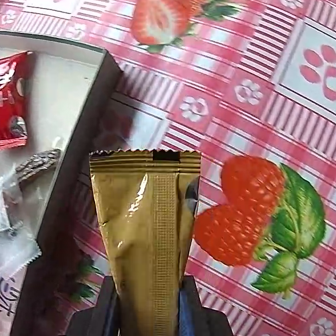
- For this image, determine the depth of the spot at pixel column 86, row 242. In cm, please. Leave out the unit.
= 24.7
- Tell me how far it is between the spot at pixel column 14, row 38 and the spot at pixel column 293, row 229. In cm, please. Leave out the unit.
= 29.0
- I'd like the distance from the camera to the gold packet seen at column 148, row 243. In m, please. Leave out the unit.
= 0.103
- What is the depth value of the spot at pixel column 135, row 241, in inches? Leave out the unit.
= 4.0
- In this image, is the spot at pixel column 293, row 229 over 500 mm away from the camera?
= no
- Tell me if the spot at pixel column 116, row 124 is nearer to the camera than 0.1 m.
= no
